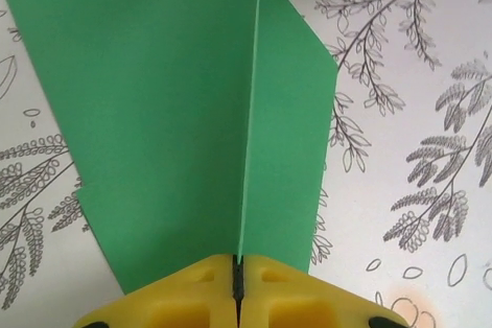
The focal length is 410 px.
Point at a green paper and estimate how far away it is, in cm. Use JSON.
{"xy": [192, 135], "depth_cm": 12.6}
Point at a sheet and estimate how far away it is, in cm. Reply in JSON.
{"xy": [434, 16], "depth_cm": 16.7}
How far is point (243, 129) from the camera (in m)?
0.129
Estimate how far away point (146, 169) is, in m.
0.120
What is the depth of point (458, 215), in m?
0.130
